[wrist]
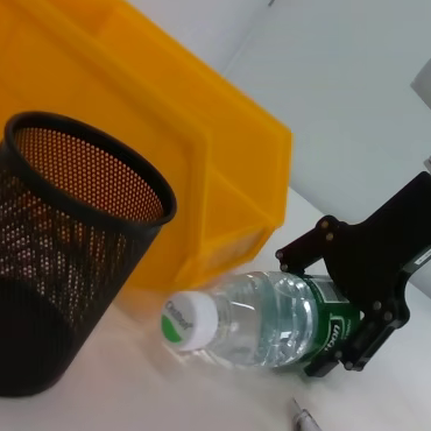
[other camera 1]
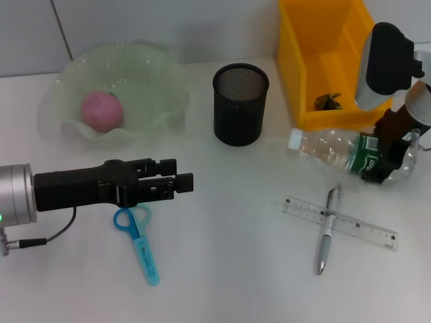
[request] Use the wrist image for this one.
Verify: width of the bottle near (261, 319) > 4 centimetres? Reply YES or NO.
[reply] YES
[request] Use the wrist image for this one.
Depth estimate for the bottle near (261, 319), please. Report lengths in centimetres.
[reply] 42.5
